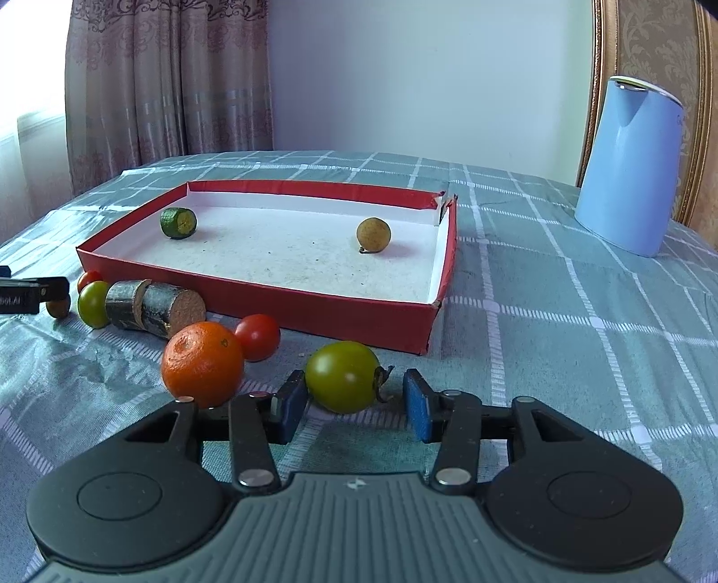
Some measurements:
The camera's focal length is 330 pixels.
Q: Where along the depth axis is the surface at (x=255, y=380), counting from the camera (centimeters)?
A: around 17.2 cm
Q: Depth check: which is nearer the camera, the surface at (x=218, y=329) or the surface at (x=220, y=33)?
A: the surface at (x=218, y=329)
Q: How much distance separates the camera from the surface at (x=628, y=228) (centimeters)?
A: around 32.5 cm
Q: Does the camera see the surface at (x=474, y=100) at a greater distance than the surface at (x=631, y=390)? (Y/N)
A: Y
